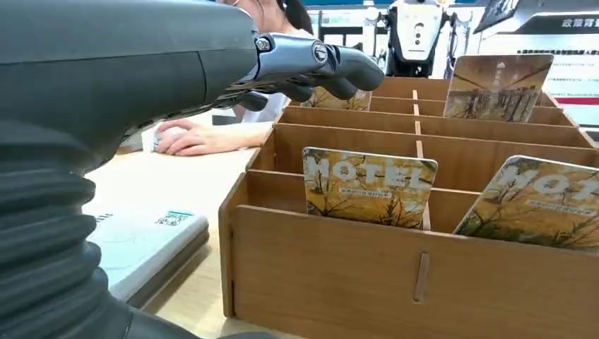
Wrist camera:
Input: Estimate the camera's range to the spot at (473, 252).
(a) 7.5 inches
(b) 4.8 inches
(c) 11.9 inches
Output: (b)
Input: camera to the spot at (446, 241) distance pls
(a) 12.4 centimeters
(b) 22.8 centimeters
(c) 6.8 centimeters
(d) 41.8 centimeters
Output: (a)
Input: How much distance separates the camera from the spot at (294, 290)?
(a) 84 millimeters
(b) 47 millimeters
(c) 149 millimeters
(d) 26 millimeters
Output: (c)
